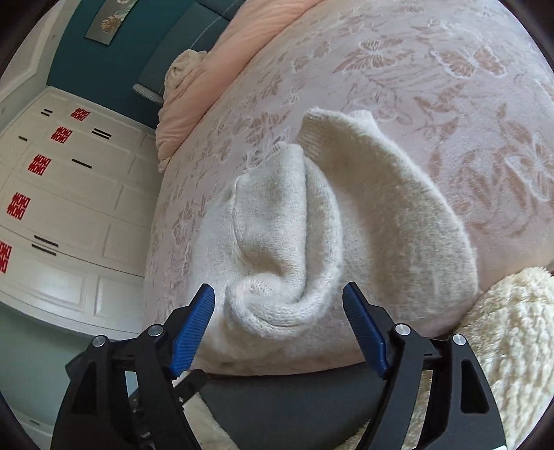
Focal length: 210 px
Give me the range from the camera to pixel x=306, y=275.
Somewhere near 15.7 centimeters.
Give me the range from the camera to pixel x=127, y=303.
Somewhere near 105.3 centimeters.
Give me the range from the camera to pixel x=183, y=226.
Somewhere near 54.2 centimeters.
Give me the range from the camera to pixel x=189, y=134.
Somewhere near 96.9 centimeters.
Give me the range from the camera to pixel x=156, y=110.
Somewhere near 168.6 centimeters.
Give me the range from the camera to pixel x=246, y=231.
Somewhere near 20.2 centimeters.
